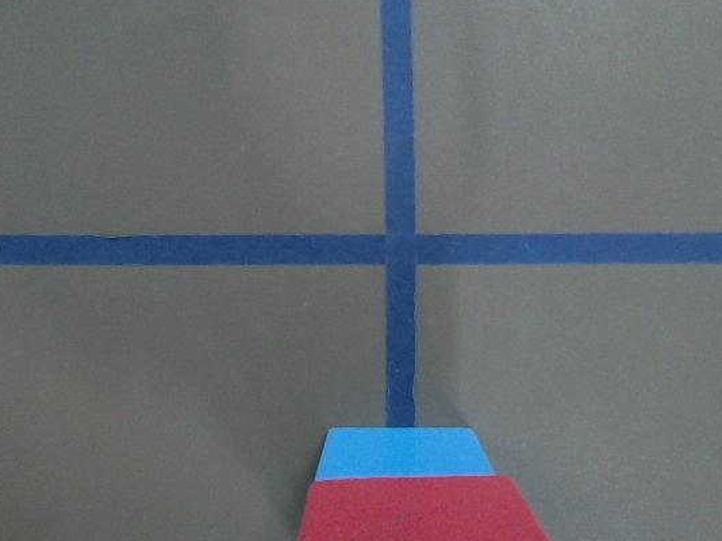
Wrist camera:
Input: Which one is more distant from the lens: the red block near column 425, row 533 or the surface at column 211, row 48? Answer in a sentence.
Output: Measured from the camera, the farther of the red block near column 425, row 533 and the surface at column 211, row 48 is the surface at column 211, row 48.
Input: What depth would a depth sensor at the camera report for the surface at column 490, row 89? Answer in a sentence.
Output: The camera is separated from the surface at column 490, row 89 by 20 centimeters.
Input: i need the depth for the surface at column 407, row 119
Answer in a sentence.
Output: From where the picture was taken, the surface at column 407, row 119 is about 21 centimeters away.
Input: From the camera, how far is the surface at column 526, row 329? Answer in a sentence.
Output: From the lens, the surface at column 526, row 329 is about 21 centimeters away.
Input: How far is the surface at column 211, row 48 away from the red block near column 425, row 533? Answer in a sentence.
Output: Going straight from the surface at column 211, row 48 to the red block near column 425, row 533 covers 16 centimeters.
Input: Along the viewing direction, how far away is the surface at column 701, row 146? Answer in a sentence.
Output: Relative to the camera, the surface at column 701, row 146 sits at a depth of 20 centimeters.
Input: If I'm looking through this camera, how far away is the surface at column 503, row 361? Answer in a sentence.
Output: Seen from the camera, the surface at column 503, row 361 lies at a depth of 21 centimeters.
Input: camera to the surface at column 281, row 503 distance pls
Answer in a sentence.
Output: The surface at column 281, row 503 has a depth from the camera of 21 centimeters.
